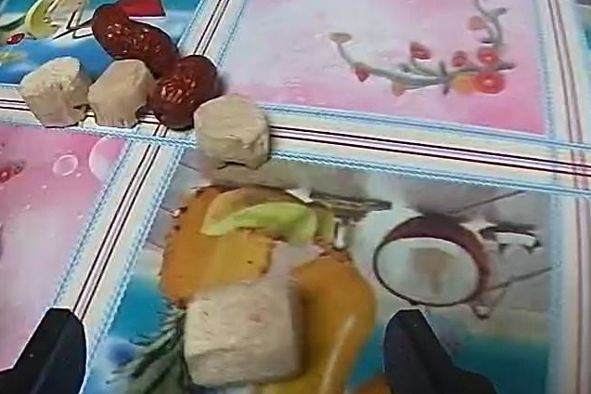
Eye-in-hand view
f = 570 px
Set the gripper width for the pale chunk at pixel column 53, row 91: how wide is it?

0.9 inches

Estimate how far from the lens the pale chunk at pixel column 53, row 91 is.

7.6 inches

